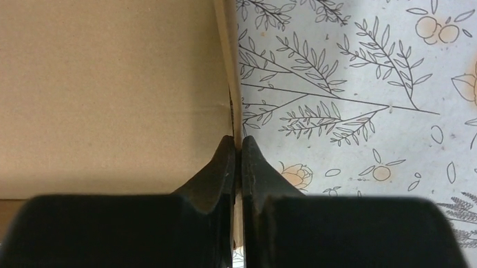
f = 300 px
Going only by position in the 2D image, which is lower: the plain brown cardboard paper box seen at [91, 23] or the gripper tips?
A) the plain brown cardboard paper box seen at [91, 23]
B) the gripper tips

B

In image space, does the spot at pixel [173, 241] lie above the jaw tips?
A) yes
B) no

B

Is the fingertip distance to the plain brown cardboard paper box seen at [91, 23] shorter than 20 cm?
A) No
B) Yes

B

